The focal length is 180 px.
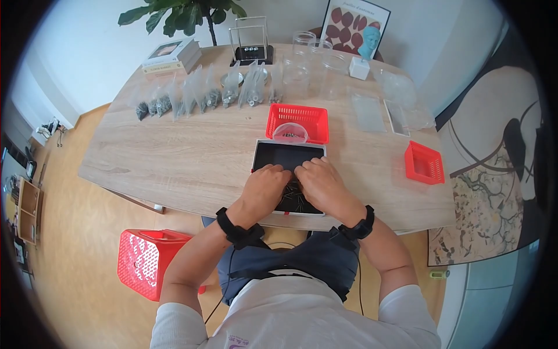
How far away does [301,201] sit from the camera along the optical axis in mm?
413

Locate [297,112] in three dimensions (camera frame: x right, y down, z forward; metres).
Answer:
(0.065, -0.159, 0.486)

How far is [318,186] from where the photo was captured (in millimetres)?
327

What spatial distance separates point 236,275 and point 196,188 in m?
0.289

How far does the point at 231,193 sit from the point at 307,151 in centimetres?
21.7

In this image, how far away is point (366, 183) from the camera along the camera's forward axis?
0.430 meters

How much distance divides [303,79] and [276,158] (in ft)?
0.976

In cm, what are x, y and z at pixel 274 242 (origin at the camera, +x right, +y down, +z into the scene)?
(0.1, 44.5, 103.0)

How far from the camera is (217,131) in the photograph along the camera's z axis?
19.82 inches

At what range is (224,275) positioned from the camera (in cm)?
48.9

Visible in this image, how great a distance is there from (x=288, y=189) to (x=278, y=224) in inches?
3.40

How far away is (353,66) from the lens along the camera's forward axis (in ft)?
1.809

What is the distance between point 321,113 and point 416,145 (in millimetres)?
312

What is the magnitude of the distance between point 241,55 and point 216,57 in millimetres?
119

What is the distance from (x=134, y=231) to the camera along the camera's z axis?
65.7cm

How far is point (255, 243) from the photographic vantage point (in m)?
0.513

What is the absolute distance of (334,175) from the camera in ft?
1.129

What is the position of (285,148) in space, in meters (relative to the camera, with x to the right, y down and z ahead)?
(0.027, -0.053, 0.449)
